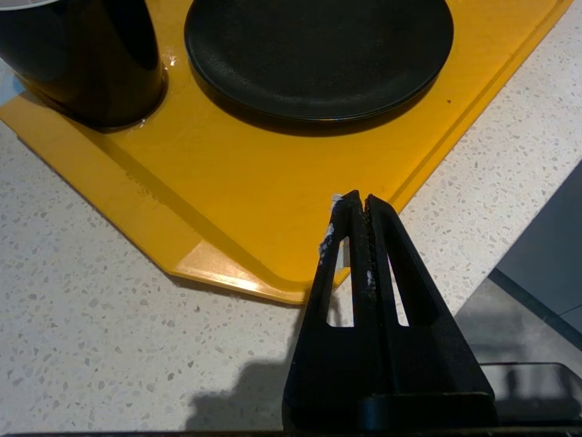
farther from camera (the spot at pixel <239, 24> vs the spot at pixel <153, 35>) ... The spot at pixel <239, 24>
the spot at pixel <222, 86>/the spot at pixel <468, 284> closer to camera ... The spot at pixel <468, 284>
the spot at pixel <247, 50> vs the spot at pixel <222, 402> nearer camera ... The spot at pixel <222, 402>
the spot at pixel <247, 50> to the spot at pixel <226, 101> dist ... 4.2 centimeters
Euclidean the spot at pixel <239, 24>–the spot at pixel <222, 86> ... 6.9 centimeters
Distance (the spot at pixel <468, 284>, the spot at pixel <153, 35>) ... 25.5 centimeters
